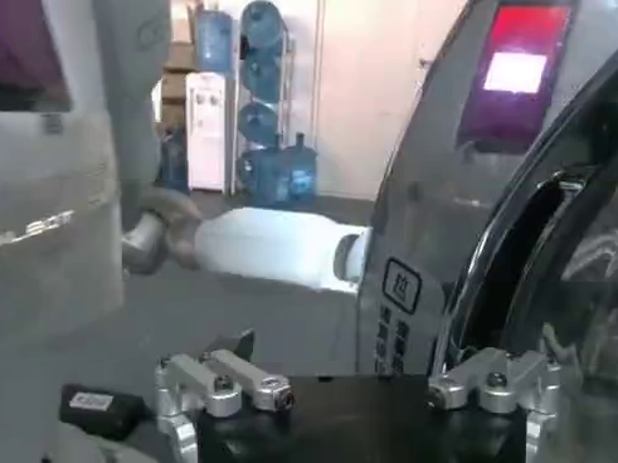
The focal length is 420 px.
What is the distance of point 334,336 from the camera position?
129.9cm

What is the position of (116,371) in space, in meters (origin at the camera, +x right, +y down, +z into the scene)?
(-0.461, 0.336, 1.009)

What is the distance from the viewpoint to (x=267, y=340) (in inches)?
48.19

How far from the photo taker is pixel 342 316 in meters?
1.43

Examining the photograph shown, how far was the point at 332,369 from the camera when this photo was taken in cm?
111.9

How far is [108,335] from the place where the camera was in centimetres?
115.0

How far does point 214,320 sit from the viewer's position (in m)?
1.30

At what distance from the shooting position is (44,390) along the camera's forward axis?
0.92 meters

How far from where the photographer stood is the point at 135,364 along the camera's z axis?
104.2 cm

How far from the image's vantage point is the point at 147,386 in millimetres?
963
